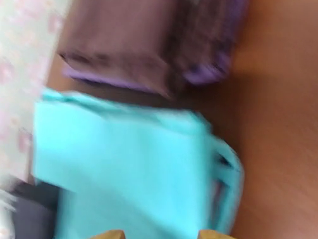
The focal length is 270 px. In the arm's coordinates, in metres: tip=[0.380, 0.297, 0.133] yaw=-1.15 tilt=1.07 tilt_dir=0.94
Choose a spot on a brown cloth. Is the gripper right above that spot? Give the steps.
Brown cloth: at (135, 10)
Where the gripper would land: (279, 211)
Error right in the picture ≈ -0.081 m
Error up in the picture ≈ 0.177 m
Picture right, in the arm's axes = (cos(yaw), sin(yaw)) = (cos(-1.15), sin(-1.15)) = (0.408, -0.913)
Picture up, in the arm's axes = (-sin(yaw), cos(yaw)) = (0.913, 0.408)
Move = error right × picture right + error up × picture up = -0.081 × (0.408, -0.913) + 0.177 × (0.913, 0.408) = (0.129, 0.146) m
Target = tip + move = (0.380, 0.297) + (0.129, 0.146) = (0.509, 0.443) m
Distance to move = √(0.129² + 0.146²) = 0.195 m
Lined up (within 0.02 m)? 0.195 ≥ 0.02, so no
